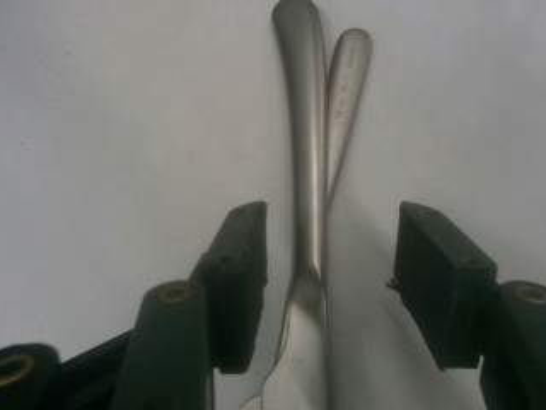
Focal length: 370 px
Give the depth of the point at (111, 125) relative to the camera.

154 mm

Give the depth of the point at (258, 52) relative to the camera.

148 mm

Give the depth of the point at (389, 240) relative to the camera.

122 mm

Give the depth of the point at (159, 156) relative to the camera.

147 mm

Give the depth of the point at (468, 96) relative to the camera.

126 mm

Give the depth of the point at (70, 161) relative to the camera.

155 mm

